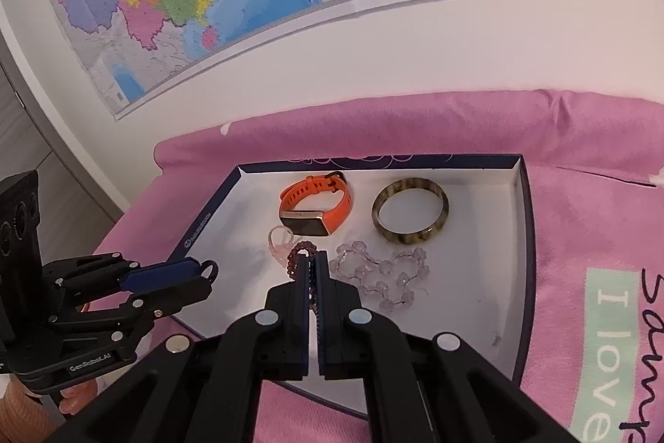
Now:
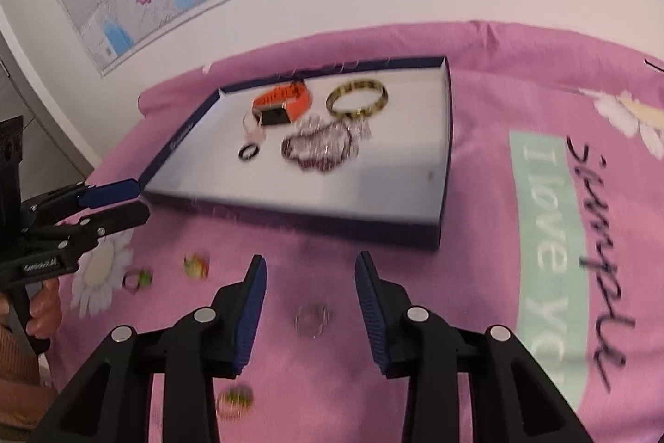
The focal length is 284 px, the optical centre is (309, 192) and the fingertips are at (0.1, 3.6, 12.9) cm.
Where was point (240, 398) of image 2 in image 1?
out of view
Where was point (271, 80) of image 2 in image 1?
[301, 164]
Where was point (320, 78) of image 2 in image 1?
[363, 169]
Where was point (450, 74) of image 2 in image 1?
[529, 183]
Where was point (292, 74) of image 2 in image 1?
[328, 161]
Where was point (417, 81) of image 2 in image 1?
[482, 183]
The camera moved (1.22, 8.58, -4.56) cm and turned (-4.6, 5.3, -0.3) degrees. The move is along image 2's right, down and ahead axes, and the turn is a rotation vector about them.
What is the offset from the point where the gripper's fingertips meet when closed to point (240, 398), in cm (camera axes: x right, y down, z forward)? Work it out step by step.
Same point in image 1: out of view, so can't triangulate
Depth ≈ 12.5 cm
Right of the camera ≈ -3.8 cm
Down from the camera ≈ 11.6 cm
From the fingertips = (right, down, depth) - fingertips = (-3.8, 11.6, 12.5) - (0.1, 3.6, 12.9) = (-3.9, 8.0, -0.4) cm
Between the fingers? no
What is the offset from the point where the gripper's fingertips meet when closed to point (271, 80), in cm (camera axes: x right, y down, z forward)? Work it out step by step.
Same point in image 1: (301, 164)
Lens distortion: too large to triangulate
Depth ≈ 32.3 cm
Right of the camera ≈ -4.6 cm
Down from the camera ≈ -13.6 cm
From the fingertips = (right, down, depth) - fingertips = (-4.6, -13.6, 32.3) - (0.1, 3.6, 12.9) = (-4.7, -17.2, 19.4) cm
Between the fingers? no
